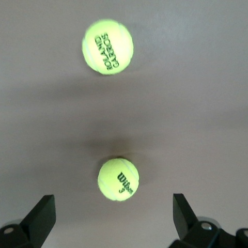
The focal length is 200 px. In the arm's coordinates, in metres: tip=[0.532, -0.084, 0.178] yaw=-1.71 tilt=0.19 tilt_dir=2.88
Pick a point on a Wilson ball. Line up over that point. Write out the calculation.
Wilson ball: pixel (118, 179)
Going straight down, the gripper lands at: (121, 128)
Offset right in the image ≈ -0.003 m
Offset up in the image ≈ -0.062 m
Image right, in the arm's axes = (cos(yaw), sin(yaw)) = (cos(-1.71), sin(-1.71)) = (-0.139, -0.990)
Image up, in the arm's axes = (-sin(yaw), cos(yaw)) = (0.990, -0.139)
Move = offset right × image right + offset up × image up = -0.003 × (-0.139, -0.990) + (-0.062) × (0.990, -0.139) = (-0.061, 0.012) m
New position = tip + move = (0.532, -0.084) + (-0.061, 0.012) = (0.471, -0.072) m
Distance to move = √((-0.061)² + 0.012²) = 0.062 m
Lined up before moving (within 0.02 m)? 0.062 ≥ 0.02, so no
